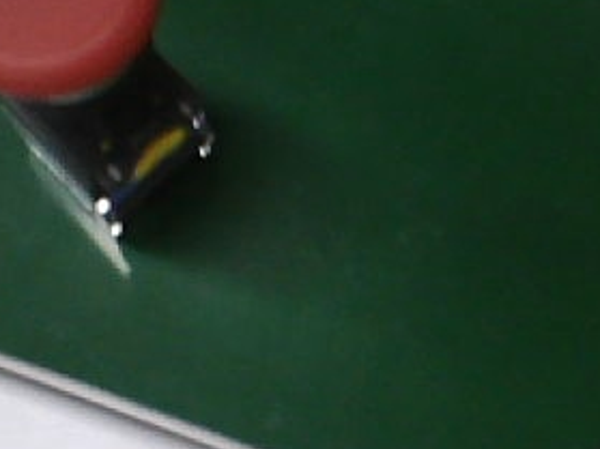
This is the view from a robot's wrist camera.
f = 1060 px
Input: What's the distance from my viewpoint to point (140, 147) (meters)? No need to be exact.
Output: 0.21 metres.
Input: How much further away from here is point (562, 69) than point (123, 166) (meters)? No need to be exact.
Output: 0.04 metres.
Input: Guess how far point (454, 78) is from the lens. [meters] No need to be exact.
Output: 0.24 metres.
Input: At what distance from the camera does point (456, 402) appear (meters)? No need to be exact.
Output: 0.22 metres.
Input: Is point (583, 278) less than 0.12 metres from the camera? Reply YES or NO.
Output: NO.
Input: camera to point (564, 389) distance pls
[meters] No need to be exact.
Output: 0.22 metres.
